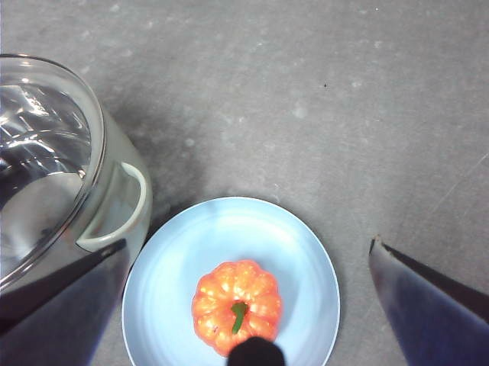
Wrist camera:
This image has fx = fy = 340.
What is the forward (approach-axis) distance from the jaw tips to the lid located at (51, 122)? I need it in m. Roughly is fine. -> 0.23 metres
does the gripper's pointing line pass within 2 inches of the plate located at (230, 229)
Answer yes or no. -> no
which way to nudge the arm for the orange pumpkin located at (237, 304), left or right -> left
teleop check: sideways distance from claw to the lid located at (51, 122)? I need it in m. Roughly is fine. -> 0.20 metres left
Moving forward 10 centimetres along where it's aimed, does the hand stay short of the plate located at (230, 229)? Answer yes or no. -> yes
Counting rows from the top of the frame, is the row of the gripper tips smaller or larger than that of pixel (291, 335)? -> smaller
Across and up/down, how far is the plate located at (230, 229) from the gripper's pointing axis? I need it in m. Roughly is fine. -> 0.02 metres left, 0.11 metres down
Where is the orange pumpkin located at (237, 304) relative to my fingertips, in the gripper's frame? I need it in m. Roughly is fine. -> 0.01 metres left, 0.12 metres down, 0.11 metres forward
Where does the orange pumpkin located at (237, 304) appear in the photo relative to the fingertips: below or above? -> below
